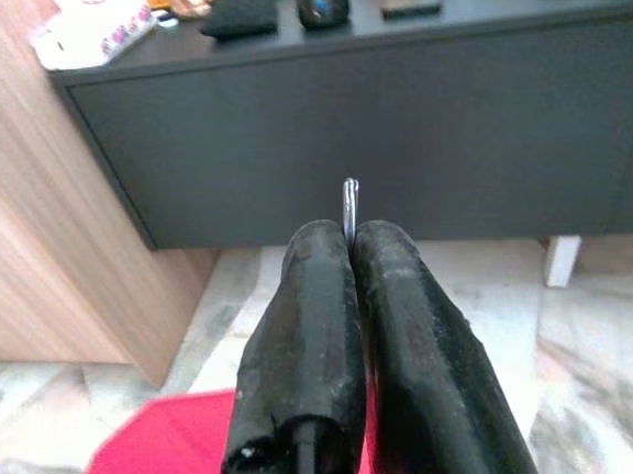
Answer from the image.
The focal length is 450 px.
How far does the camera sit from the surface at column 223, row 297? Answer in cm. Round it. The depth is 105 cm.
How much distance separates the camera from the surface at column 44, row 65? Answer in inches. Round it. 25 in or so.
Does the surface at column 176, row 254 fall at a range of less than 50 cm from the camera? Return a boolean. False
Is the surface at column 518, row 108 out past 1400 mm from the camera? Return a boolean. False
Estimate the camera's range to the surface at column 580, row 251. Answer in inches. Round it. I'd say 38 in.
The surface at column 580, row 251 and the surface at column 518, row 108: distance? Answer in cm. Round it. Roughly 53 cm.
